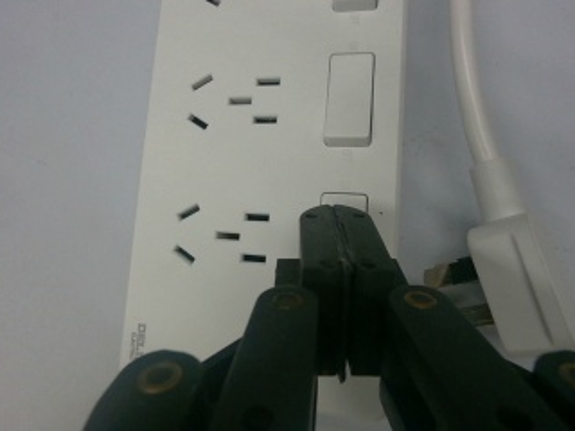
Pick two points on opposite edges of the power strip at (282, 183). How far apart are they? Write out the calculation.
Actual size ≈ 8.5 cm
Edge pixels: (141, 177), (398, 188)
Size in the image = √((398 - 141)² + (188 - 177)²) = 257 px
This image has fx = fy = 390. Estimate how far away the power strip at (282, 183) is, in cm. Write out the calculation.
Distance from the camera = focal length · actual size / size in the image = 390 · 8.5 / 257 = 12.9 cm
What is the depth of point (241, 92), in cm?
12.8
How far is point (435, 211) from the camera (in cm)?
13.2
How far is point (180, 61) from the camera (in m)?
0.135
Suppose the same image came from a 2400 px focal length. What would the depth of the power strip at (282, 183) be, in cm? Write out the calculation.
Distance from the camera = focal length · actual size / size in the image = 2400 · 8.5 / 257 = 79.4 cm
